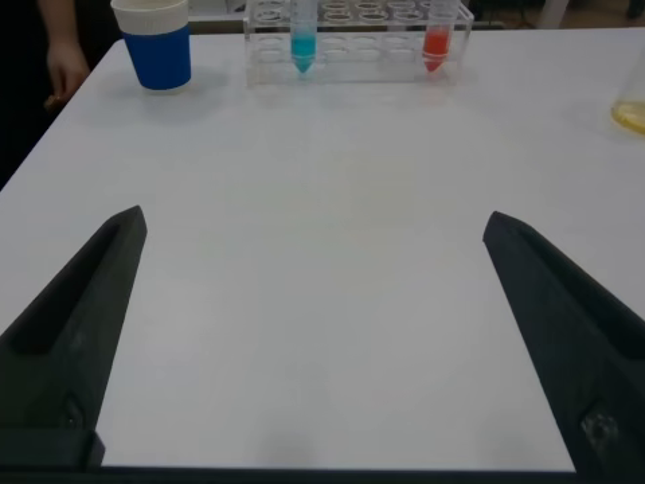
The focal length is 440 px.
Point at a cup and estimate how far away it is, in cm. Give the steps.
Position in the image: (152, 53)
Opposite edges: (127, 46), (189, 43)
Size in the image = √((189 − 127)² + (46 − 43)²) = 62 px
Real size ≈ 6.3 cm
Depth = focal length × real size ÷ size in the image = 440 × 6.3 ÷ 62 = 44.7 cm
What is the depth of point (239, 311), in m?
0.272
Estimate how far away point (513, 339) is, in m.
0.254
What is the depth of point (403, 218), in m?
0.332
